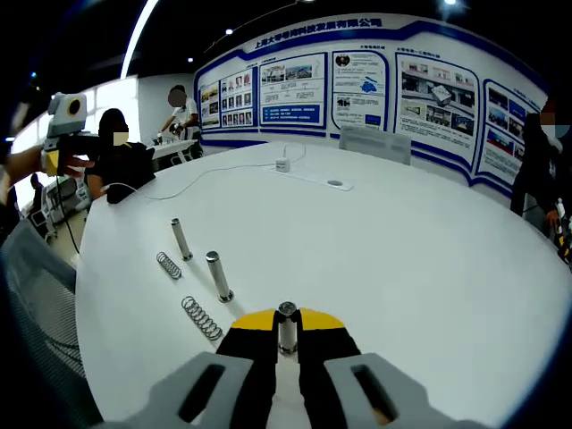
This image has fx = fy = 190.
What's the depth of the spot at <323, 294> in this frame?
Approx. 183 mm

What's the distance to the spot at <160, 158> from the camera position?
Approx. 1945 mm

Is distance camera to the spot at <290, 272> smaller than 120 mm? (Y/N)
N

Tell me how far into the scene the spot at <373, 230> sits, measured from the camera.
Approx. 285 mm

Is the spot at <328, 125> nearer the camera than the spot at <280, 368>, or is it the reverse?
The spot at <280, 368>

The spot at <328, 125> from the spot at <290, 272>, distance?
Approx. 2283 mm

